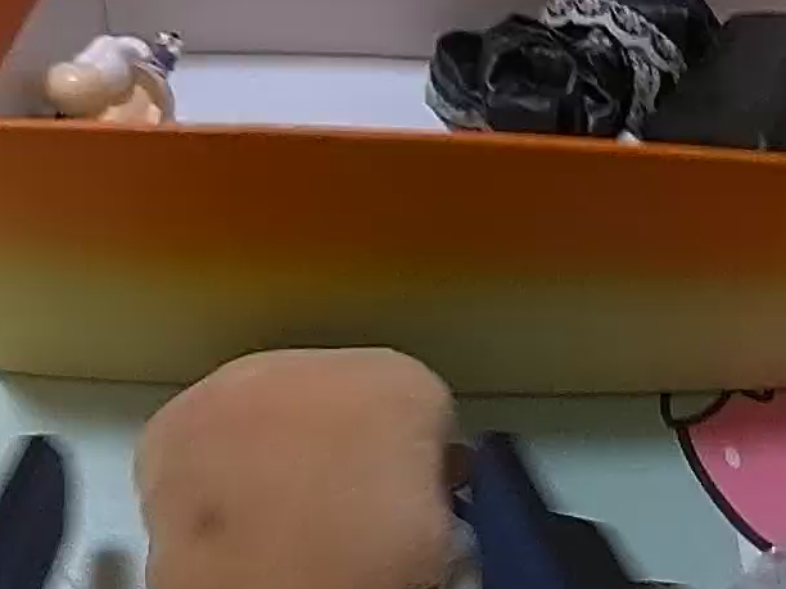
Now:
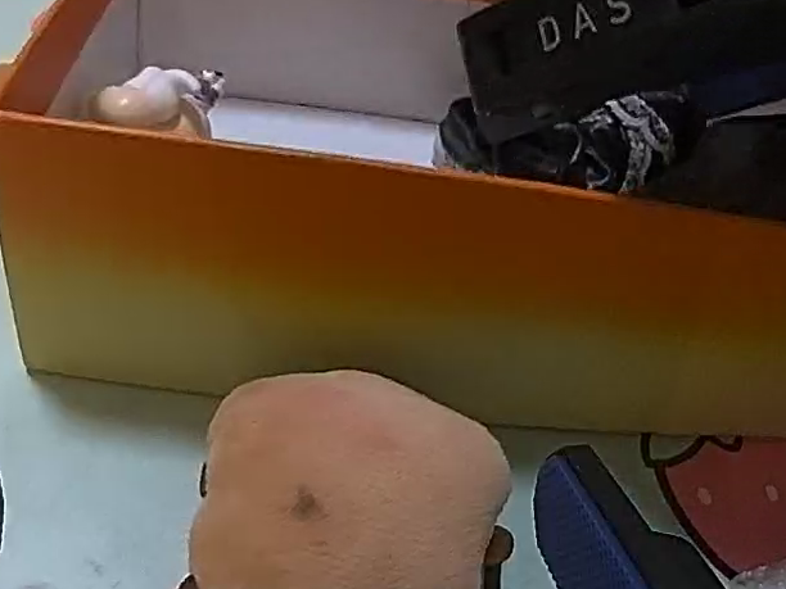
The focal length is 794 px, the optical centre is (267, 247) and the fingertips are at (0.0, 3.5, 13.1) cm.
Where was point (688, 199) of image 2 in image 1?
[689, 136]
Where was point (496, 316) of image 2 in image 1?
[471, 281]
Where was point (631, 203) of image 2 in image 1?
[620, 149]
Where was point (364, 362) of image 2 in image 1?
[337, 340]
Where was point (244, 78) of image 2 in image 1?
[220, 32]
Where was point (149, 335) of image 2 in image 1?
[108, 331]
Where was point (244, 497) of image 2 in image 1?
[190, 509]
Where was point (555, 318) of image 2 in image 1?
[538, 279]
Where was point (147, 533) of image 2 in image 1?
[118, 540]
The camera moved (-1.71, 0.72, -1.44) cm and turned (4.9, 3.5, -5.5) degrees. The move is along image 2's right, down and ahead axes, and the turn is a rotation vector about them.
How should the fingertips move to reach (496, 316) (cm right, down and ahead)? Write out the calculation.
Match in image 1: (471, 281)
Lens distortion: small
Corrected for the turn = (471, 281) rotated by (-4.9, -3.5, 5.5) degrees = (414, 365)
Shift in x = 414 - 496 = -82 px
Pixels from centre = 414 - 267 = 147 px
Depth = (focal length * move right - pixels from centre * move ahead) / shift = (794 * (-1.71) - 147 * (-1.44)) / (-82) = (-1357.74 - (-211.68)) / (-82) = -1146.06 / (-82) = 14.0 cm
Right of the camera ~ 4.2 cm
Down from the camera ~ 1.3 cm
From the fingertips = (right, down, depth) - fingertips = (4.2, 1.3, 14.0) - (0.0, 3.5, 13.1) = (4.2, -2.2, 0.9) cm
If I closed now, would that point be between the fingertips? no
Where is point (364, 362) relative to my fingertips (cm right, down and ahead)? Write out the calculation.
Match in image 1: (337, 340)
Lens distortion: small
Corrected for the turn = (337, 340) rotated by (-4.9, -3.5, 5.5) degrees = (276, 413)
Shift in x = 276 - 364 = -88 px
Pixels from centre = 276 - 267 = 9 px
Depth = (focal length * move right - pixels from centre * move ahead) / shift = (794 * (-1.71) - 9 * (-1.44)) / (-88) = (-1357.74 - (-12.96)) / (-88) = -1344.78 / (-88) = 15.3 cm
Right of the camera = (x - centre x) * depth / focal length = (364 - 267) * 15.3 / 794 = 1.9 cm
Down from the camera = (y - centre y) * depth / focal length = (362 - 247) * 15.3 / 794 = 2.2 cm
From the fingertips = (right, down, depth) - fingertips = (1.9, 2.2, 15.3) - (0.0, 3.5, 13.1) = (1.9, -1.3, 2.2) cm
If I closed now, would that point be between the fingertips? no
